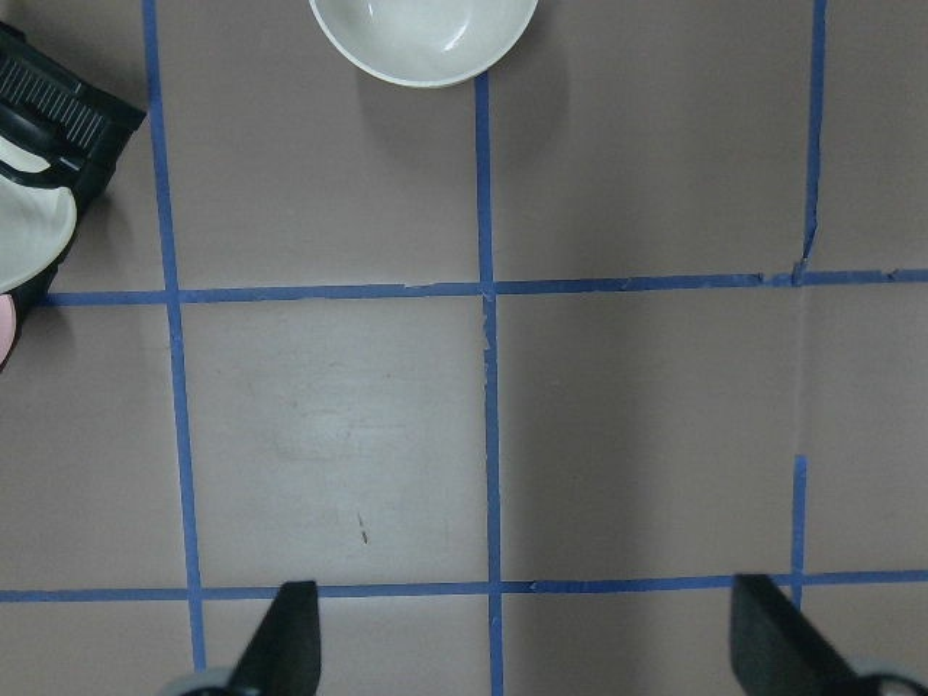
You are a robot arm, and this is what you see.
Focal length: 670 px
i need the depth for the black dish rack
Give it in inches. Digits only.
18.5
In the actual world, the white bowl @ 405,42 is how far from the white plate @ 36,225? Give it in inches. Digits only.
11.3
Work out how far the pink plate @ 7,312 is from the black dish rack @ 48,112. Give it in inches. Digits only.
5.7
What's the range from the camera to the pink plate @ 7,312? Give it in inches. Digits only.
18.8
